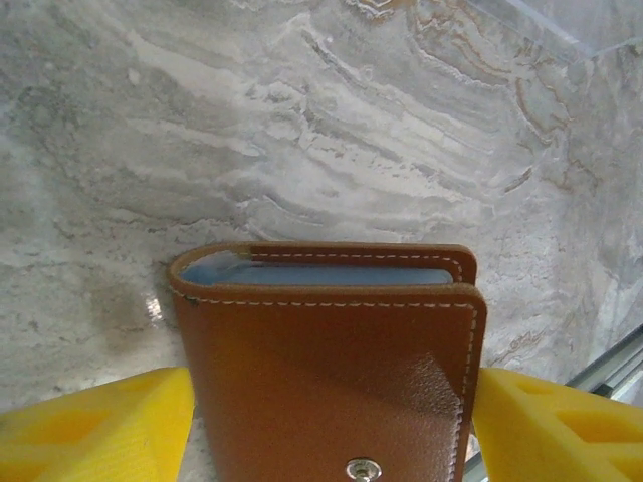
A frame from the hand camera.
Query: At which pixel can you see the wallet, and how far away, in millimetres?
Result: 332,351, 86 millimeters
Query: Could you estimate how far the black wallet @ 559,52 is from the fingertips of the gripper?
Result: not visible
